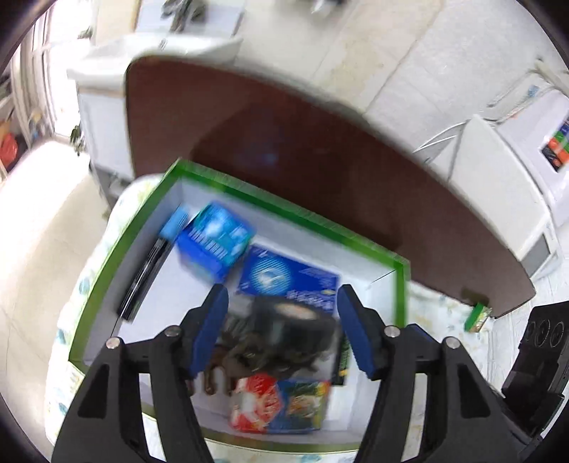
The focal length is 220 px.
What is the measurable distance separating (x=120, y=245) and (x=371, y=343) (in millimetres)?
196

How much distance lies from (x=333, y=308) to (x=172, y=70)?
301mm

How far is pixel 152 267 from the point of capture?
0.655ft

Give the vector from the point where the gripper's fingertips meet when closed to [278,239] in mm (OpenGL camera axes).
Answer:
(-8, 25, -129)

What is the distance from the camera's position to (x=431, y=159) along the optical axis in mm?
621

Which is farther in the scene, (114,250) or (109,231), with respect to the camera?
(109,231)

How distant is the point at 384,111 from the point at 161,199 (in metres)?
0.70

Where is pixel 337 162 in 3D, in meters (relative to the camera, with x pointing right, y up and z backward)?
(0.050, 0.067, -0.200)

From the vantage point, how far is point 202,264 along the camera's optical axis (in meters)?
0.18

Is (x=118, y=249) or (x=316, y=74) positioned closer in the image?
(x=118, y=249)

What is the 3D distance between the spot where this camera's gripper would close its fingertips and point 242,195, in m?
0.12

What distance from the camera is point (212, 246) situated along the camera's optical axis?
0.600 ft

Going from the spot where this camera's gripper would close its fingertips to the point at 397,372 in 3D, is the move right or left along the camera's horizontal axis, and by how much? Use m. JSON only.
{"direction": "right", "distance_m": 0.038}

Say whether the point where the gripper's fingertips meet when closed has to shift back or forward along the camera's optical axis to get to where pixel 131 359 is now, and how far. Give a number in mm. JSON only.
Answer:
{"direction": "back", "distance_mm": 73}

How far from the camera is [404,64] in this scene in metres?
0.44

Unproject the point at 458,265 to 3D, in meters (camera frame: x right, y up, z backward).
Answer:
(0.274, -0.053, -0.262)

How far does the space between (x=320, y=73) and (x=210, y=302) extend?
71.4 cm

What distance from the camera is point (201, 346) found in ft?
0.24

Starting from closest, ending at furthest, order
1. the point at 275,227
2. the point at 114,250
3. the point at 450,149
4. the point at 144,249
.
the point at 114,250 < the point at 144,249 < the point at 275,227 < the point at 450,149

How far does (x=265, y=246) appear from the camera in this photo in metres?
0.26

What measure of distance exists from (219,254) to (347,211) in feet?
0.49

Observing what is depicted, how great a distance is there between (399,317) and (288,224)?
0.542 feet

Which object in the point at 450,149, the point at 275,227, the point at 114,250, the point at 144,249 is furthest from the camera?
the point at 450,149

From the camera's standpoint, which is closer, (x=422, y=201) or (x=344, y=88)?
(x=422, y=201)

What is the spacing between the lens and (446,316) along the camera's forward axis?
12.30 inches

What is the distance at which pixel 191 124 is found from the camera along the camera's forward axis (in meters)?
0.19

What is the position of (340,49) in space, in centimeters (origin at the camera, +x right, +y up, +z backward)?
(16.4, 54.3, -46.6)
